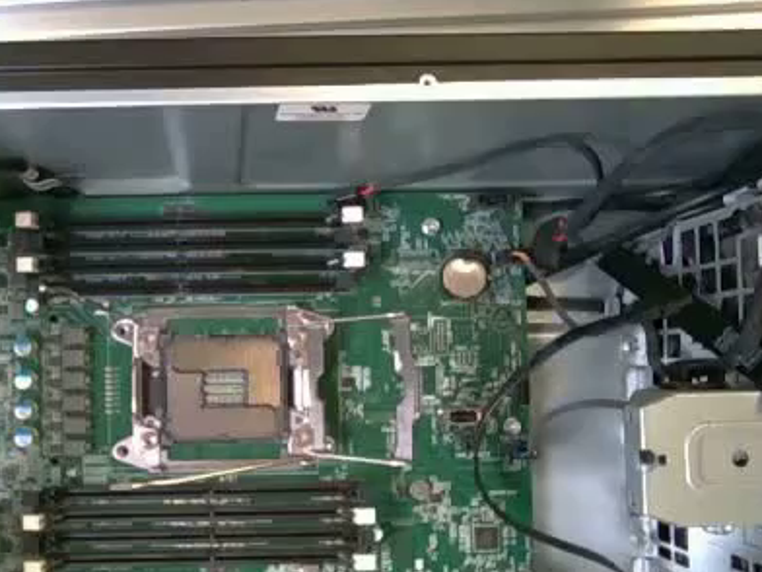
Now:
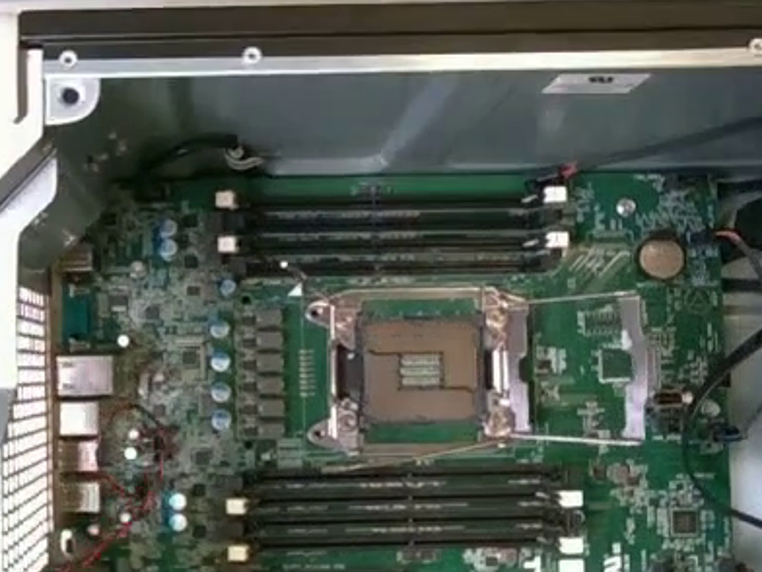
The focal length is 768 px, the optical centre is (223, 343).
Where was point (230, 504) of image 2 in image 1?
[26, 521]
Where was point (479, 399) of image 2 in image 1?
[282, 417]
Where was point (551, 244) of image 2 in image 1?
[348, 263]
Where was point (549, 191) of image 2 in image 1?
[346, 211]
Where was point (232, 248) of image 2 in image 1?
[30, 267]
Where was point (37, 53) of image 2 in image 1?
out of view
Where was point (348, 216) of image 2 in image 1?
[155, 236]
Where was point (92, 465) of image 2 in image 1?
out of view
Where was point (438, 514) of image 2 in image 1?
[241, 530]
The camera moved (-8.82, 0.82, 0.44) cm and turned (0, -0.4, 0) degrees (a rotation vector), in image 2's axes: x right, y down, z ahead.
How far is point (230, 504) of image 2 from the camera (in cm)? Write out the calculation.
Match in image 1: (26, 521)
Lens distortion: small
Without the rotation = (26, 521) rotated by (0, 0.4, 0) degrees = (32, 521)
Shift in x = 32 − 230 = -198 px
Pixels from centre = 32 − 223 = -191 px
Depth = (focal length × move right − pixels from centre × move ahead) / shift = (768 × (-8.82) − (-191) × 0.44) / (-198) = (-6773.76 − (-84.04)) / (-198) = -6689.72 / (-198) = 33.8 cm
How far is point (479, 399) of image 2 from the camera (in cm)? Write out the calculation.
Match in image 1: (282, 417)
Lens distortion: small
Without the rotation = (282, 417) rotated by (0, 0.4, 0) degrees = (287, 417)
Shift in x = 287 − 479 = -192 px
Pixels from centre = 287 − 223 = 64 px
Depth = (focal length × move right − pixels from centre × move ahead) / shift = (768 × (-8.82) − 64 × 0.44) / (-192) = (-6773.76 − 28.16) / (-192) = -6801.92 / (-192) = 35.4 cm
